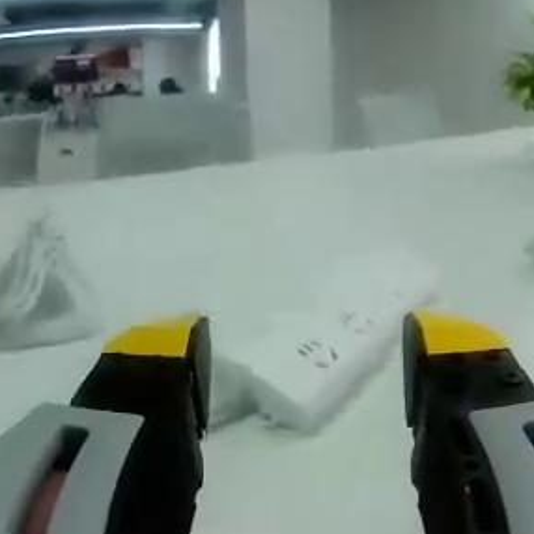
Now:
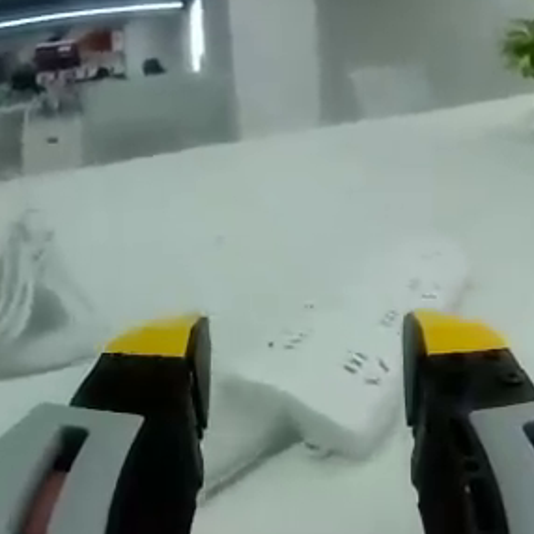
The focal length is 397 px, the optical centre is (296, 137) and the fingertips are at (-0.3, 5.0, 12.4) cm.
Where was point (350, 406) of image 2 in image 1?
[302, 384]
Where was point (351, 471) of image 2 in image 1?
[301, 442]
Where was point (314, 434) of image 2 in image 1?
[268, 407]
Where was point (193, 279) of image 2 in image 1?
[193, 283]
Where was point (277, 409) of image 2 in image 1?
[240, 387]
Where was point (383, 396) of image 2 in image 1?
[333, 379]
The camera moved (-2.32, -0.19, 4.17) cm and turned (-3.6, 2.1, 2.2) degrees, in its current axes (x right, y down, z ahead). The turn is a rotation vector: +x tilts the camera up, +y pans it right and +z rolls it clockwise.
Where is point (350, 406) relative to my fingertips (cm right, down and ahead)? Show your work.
In image 1: (302, 384)
Lens distortion: too large to triangulate
Depth ≈ 15.6 cm
Right of the camera ≈ 2.5 cm
Down from the camera ≈ 12.8 cm
Offset = (right, down, depth) − fingertips = (2.5, 12.8, 15.6) − (-0.3, 5.0, 12.4) = (2.8, 7.8, 3.2) cm
Between the fingers? no
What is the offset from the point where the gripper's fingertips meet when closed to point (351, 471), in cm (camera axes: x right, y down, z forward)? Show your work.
In image 1: (301, 442)
Lens distortion: too large to triangulate
Depth ≈ 13.3 cm
Right of the camera ≈ 2.6 cm
Down from the camera ≈ 15.4 cm
Offset = (right, down, depth) − fingertips = (2.6, 15.4, 13.3) − (-0.3, 5.0, 12.4) = (2.9, 10.4, 0.9) cm
Between the fingers? no
